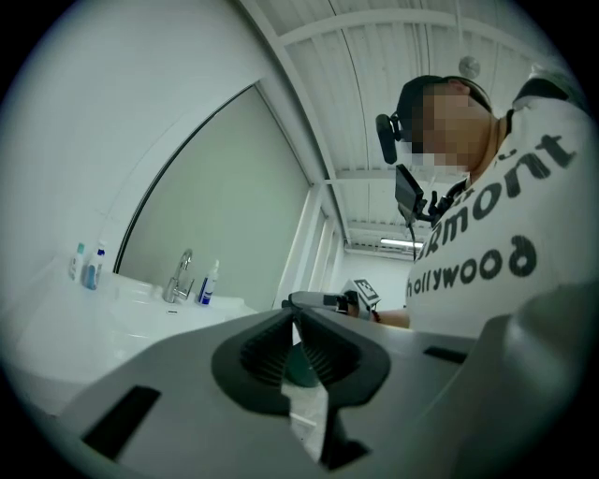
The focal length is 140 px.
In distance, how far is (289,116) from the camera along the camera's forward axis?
3.806 feet

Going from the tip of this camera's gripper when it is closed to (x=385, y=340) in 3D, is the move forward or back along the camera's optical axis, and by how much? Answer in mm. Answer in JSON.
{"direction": "back", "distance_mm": 54}

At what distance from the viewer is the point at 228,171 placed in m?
0.899

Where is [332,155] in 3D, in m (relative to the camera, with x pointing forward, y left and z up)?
(1.782, -0.496, 1.184)

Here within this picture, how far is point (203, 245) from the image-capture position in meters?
0.823

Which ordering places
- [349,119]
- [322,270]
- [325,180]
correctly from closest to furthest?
1. [349,119]
2. [325,180]
3. [322,270]

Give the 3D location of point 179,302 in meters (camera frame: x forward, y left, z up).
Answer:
(0.495, 0.529, -0.282)

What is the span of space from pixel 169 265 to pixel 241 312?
498 millimetres

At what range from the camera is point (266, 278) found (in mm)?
1426

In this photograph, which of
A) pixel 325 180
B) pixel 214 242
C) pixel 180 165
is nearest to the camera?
pixel 180 165

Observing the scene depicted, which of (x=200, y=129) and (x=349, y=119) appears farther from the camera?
(x=349, y=119)

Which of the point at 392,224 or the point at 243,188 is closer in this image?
the point at 243,188

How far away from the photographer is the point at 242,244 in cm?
111.9

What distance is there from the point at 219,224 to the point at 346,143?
174.0 centimetres

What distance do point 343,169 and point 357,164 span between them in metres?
0.237

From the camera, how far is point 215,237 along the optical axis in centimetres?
89.4

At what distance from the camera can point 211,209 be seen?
2.758 feet

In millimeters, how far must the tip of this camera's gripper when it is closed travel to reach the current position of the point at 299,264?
1580

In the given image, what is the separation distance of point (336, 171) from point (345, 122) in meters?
0.776

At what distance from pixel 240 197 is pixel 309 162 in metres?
1.113

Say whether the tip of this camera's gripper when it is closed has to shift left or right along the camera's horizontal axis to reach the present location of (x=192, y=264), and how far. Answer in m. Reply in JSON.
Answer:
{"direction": "left", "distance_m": 0.666}

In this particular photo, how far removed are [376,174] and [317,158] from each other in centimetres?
85.3

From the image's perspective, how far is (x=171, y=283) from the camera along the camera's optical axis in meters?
0.472

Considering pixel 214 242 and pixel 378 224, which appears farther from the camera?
pixel 378 224

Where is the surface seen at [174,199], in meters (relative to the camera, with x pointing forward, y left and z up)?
(0.622, 0.678, 0.223)

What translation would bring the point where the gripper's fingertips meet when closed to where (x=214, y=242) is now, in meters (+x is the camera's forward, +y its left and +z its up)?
(0.783, 0.575, 0.034)

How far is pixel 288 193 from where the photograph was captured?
1597 mm
